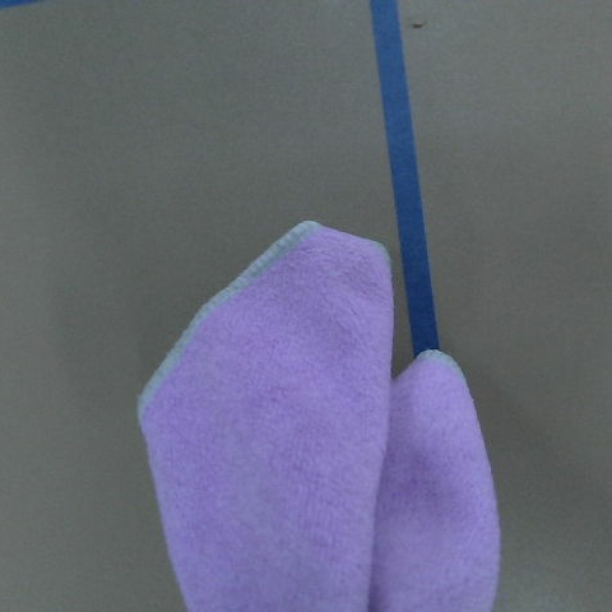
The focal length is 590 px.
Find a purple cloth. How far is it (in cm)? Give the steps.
Pixel: (268, 408)
Edges: (151, 468), (468, 400)
Size in the image = √((468 - 151)² + (468 - 400)²) = 324 px
True size ≈ 10.8 cm
Distance from the camera = focal length × true size / size in the image = 590 × 10.8 / 324 = 19.7 cm
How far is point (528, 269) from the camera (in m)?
0.22
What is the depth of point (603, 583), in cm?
22.7
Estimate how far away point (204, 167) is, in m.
0.23
